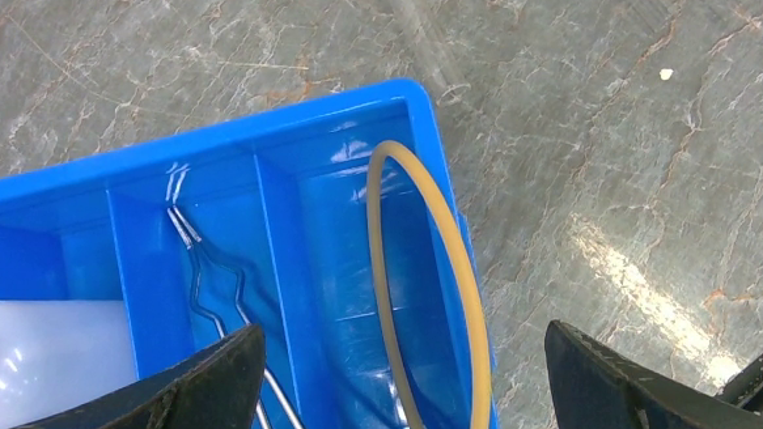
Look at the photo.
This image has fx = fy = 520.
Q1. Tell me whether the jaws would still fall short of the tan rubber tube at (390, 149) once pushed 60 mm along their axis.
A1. Yes.

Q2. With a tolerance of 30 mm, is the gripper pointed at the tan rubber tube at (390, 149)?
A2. Yes.

